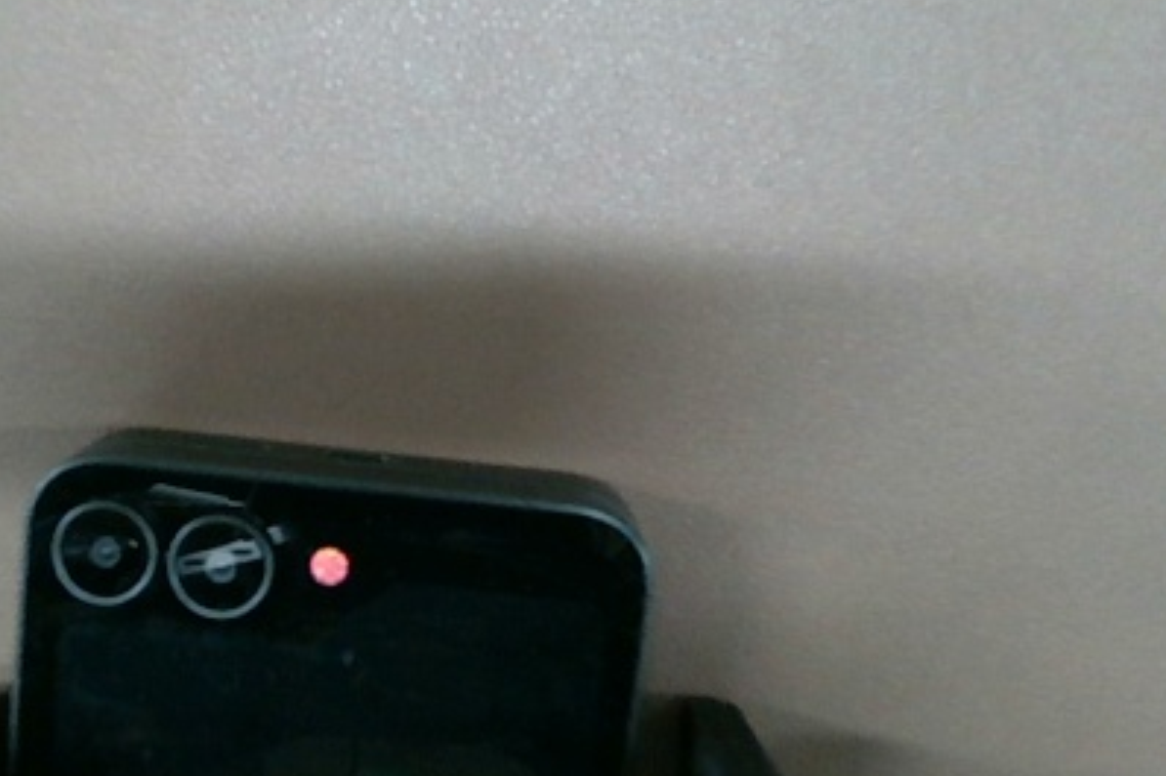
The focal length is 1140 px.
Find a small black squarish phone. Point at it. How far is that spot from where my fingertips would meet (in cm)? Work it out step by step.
Where the fingertips would meet: at (348, 723), depth ≈ 16.4 cm
Small black squarish phone: at (329, 689), depth ≈ 12.6 cm
Ahead = object depth - fingertip depth = 12.6 - 16.4 = -3.8 cm
Right of the fingertips ≈ 0.0 cm
Down from the fingertips ≈ -1.8 cm
Straight-line distance = √(ahead² + right² + down²) = √((-3.8)² + 0.0² + (-1.8)²) = 4.2 cm
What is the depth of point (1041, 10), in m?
0.132
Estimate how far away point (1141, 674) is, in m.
0.139
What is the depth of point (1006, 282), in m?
0.135
